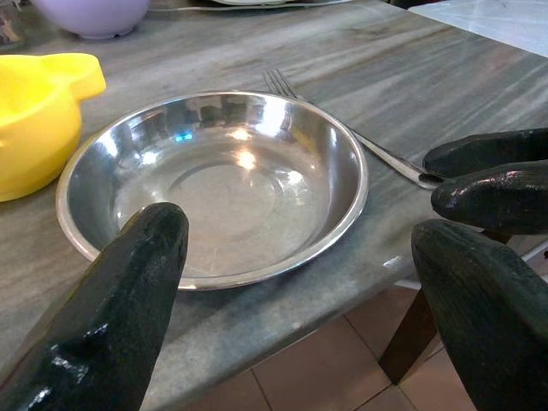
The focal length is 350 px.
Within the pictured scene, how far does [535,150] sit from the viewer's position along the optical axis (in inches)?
7.45

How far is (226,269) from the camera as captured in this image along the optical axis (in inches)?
6.74

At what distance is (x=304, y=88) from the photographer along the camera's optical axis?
0.311 meters

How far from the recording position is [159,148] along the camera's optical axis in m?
0.226

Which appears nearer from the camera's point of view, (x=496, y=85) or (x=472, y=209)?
(x=472, y=209)

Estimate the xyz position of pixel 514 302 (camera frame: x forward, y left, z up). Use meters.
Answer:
(0.062, -0.043, -0.018)

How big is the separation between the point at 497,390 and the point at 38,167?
0.224 meters

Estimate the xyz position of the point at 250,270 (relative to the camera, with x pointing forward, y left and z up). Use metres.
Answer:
(0.171, 0.012, -0.033)

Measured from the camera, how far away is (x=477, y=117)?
10.88 inches

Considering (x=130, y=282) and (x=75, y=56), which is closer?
(x=130, y=282)

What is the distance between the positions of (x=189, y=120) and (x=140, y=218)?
0.163 m

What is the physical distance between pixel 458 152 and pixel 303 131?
0.095 meters

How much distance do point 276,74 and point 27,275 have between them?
0.852 ft

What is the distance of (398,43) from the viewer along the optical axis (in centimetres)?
39.2

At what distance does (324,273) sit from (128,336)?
12.1cm

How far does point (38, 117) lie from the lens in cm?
17.7

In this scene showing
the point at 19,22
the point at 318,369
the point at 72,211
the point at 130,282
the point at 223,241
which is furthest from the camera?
the point at 318,369

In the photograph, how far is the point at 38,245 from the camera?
183 mm

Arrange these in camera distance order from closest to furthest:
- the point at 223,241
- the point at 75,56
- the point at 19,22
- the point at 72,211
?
1. the point at 72,211
2. the point at 223,241
3. the point at 75,56
4. the point at 19,22

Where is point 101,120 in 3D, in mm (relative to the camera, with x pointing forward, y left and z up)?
(272, 137, 66)

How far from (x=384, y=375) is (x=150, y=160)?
81.7 cm

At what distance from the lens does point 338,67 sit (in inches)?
13.57

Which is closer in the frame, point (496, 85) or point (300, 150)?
point (300, 150)
